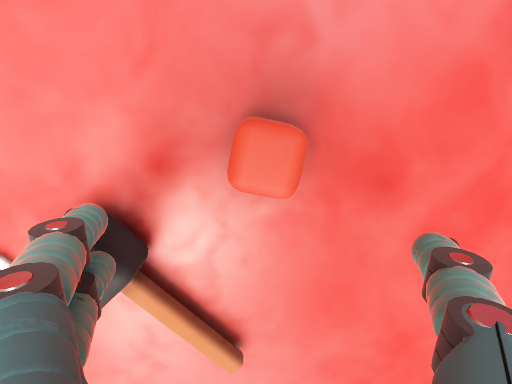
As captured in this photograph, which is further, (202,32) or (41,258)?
(202,32)

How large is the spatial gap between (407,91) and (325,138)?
0.157 feet

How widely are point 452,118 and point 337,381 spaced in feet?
0.640

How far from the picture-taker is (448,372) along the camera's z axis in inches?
2.40

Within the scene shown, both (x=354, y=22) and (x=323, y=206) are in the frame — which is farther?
(x=323, y=206)

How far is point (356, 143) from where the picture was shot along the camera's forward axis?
157 millimetres

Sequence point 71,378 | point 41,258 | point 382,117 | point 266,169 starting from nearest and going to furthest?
point 71,378
point 41,258
point 266,169
point 382,117

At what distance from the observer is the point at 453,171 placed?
0.530 feet

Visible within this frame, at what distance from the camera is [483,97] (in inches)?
5.88

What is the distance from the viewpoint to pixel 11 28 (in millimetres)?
139

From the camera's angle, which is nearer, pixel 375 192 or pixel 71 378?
pixel 71 378

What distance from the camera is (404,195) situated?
16.6 cm

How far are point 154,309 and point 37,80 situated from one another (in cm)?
14.0

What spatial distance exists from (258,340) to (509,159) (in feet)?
0.626

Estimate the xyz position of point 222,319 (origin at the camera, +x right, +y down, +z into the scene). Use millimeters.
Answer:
(-23, 87, 193)

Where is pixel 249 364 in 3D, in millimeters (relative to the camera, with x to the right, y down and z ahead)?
(-5, 125, 206)

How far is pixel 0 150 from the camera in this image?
158 mm

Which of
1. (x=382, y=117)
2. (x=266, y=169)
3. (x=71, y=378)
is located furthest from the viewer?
(x=382, y=117)

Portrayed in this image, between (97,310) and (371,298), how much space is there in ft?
0.530

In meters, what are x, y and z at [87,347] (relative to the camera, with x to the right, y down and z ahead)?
(-0.051, 0.047, 0.086)

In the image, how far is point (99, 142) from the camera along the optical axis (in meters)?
0.156

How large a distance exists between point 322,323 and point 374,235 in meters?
0.072

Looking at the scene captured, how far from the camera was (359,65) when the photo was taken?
0.144 m
